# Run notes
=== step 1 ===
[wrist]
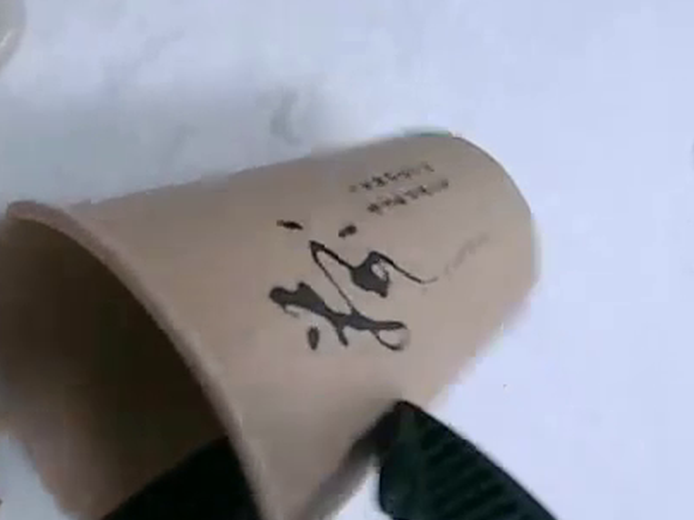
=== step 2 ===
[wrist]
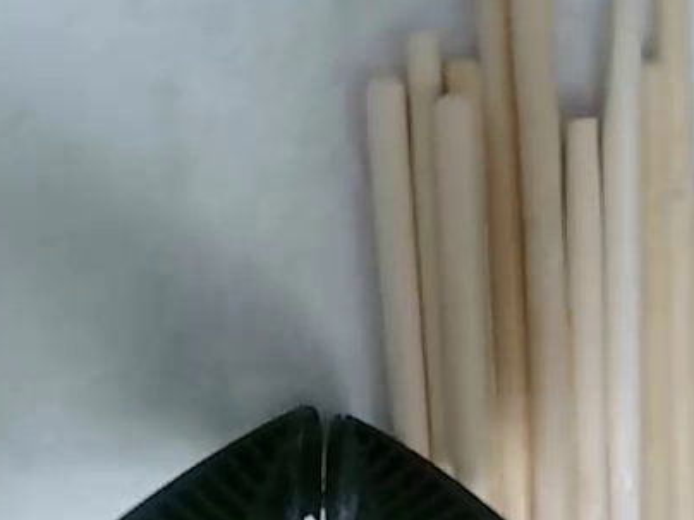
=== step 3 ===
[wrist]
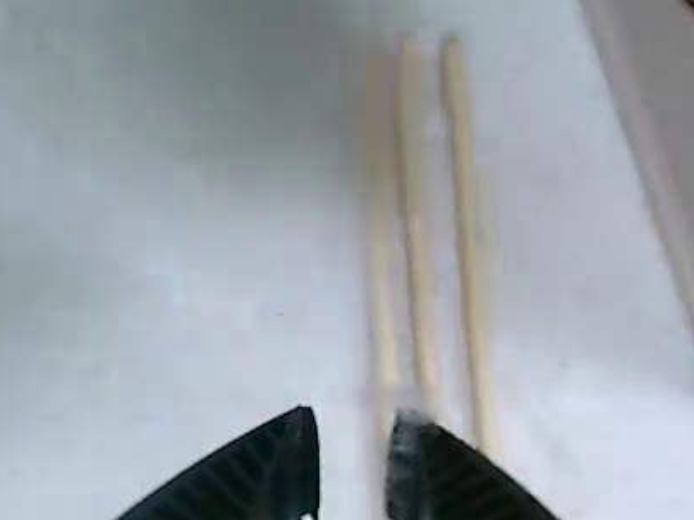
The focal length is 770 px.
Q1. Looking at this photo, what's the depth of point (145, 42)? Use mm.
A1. 178 millimetres

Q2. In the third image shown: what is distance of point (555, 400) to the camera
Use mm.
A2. 199 millimetres

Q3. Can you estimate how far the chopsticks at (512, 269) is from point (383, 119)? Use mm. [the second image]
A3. 32 millimetres

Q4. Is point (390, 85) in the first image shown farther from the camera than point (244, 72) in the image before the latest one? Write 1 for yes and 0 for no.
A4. 1

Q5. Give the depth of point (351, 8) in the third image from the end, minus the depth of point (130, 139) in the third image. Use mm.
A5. 34 millimetres

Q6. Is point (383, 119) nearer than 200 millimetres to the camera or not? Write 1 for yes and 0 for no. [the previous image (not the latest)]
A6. 1

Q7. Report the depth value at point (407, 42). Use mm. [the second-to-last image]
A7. 123 millimetres

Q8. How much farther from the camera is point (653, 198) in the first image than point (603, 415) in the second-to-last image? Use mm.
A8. 124 millimetres

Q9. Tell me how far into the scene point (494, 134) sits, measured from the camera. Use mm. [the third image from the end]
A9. 228 millimetres

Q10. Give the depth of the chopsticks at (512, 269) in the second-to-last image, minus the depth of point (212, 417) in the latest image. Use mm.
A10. -60 millimetres

